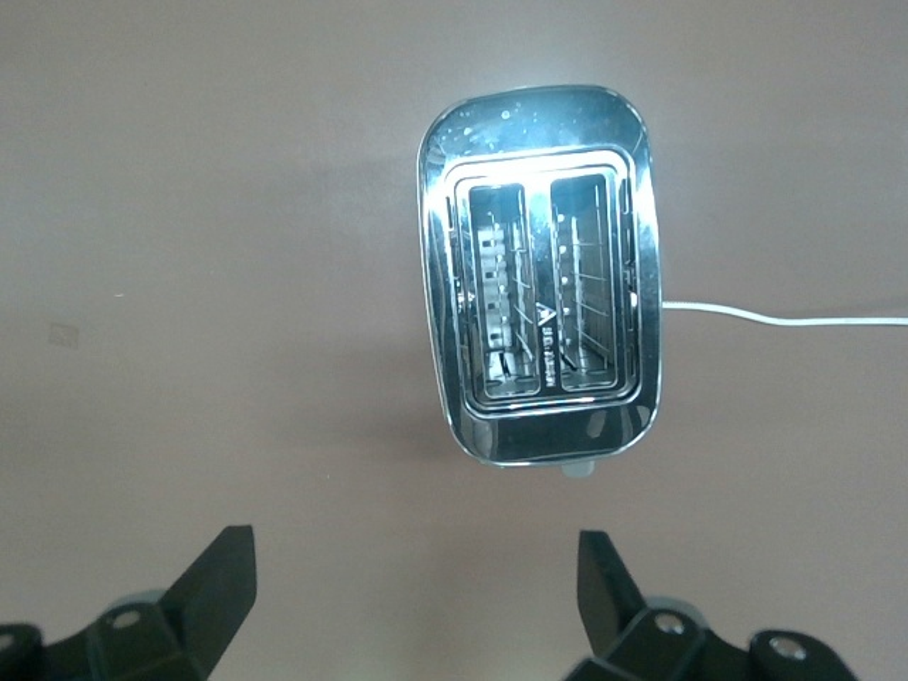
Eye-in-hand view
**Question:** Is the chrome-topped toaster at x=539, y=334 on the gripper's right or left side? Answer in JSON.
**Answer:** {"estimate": "right"}

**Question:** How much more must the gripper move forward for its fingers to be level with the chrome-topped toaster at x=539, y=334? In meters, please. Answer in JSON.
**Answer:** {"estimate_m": 0.206}

